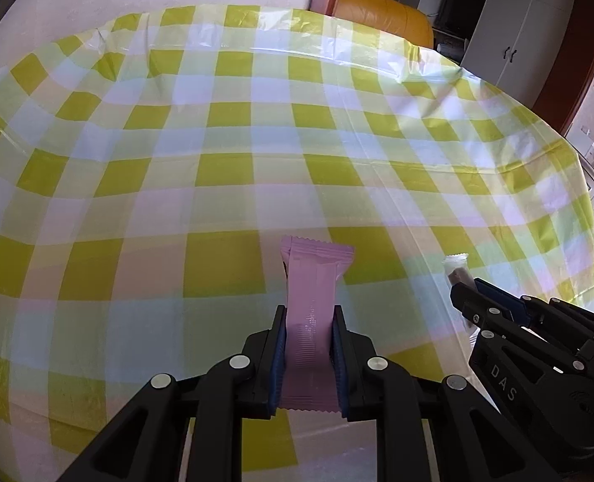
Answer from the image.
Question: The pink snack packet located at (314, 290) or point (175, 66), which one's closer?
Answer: The pink snack packet located at (314, 290).

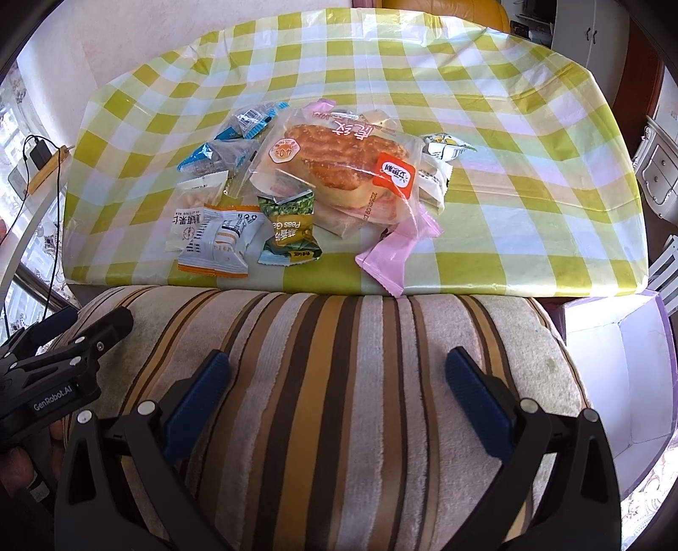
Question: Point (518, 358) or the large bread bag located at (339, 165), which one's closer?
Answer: Point (518, 358).

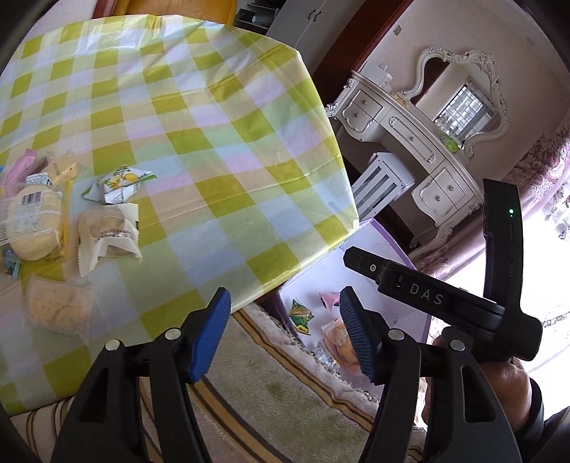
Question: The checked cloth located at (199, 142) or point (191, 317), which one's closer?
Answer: Point (191, 317).

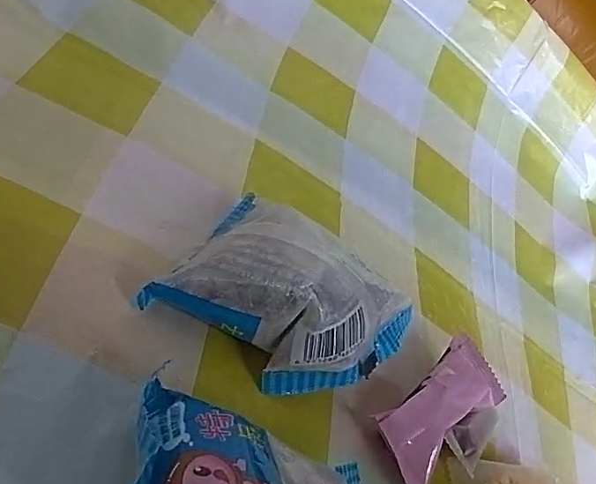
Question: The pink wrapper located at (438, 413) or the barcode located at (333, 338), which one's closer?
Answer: The barcode.

